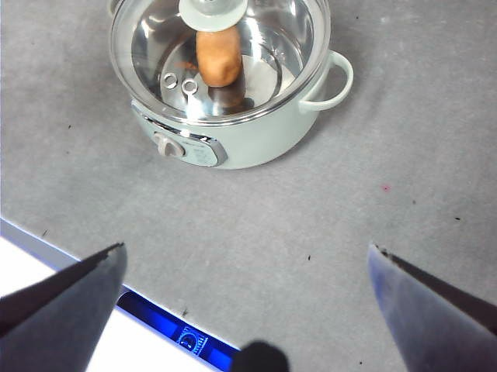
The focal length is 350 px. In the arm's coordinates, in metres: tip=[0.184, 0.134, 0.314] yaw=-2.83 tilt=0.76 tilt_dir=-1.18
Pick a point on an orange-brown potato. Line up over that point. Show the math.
Orange-brown potato: at (218, 56)
Where the gripper would land: (271, 302)
Offset right in the picture ≈ -0.054 m
Offset up in the picture ≈ 0.256 m
Picture right, in the arm's axes = (cos(yaw), sin(yaw)) = (cos(-2.83), sin(-2.83)) = (-0.952, -0.307)
Picture up, in the arm's axes = (-sin(yaw), cos(yaw)) = (0.307, -0.952)
Move = offset right × picture right + offset up × picture up = -0.054 × (-0.952, -0.307) + 0.256 × (0.307, -0.952) = (0.130, -0.227) m
Goal = tip + move = (0.184, 0.134) + (0.130, -0.227) = (0.314, -0.093) m
Length of the move = √(0.130² + (-0.227)²) = 0.262 m
Already lined up (within 0.02 m)? 0.262 ≥ 0.02, so no
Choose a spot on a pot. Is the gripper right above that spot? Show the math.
Pot: at (256, 139)
Where the gripper would land: (271, 302)
Offset right in the picture ≈ -0.012 m
Offset up in the picture ≈ 0.164 m
Picture right, in the arm's axes = (cos(yaw), sin(yaw)) = (cos(-2.83), sin(-2.83)) = (-0.952, -0.307)
Picture up, in the arm's axes = (-sin(yaw), cos(yaw)) = (0.307, -0.952)
Move = offset right × picture right + offset up × picture up = -0.012 × (-0.952, -0.307) + 0.164 × (0.307, -0.952) = (0.062, -0.152) m
Goal = tip + move = (0.184, 0.134) + (0.062, -0.152) = (0.246, -0.018) m
Length of the move = √(0.062² + (-0.152)²) = 0.164 m
Lined up (within 0.02 m)? 0.164 ≥ 0.02, so no
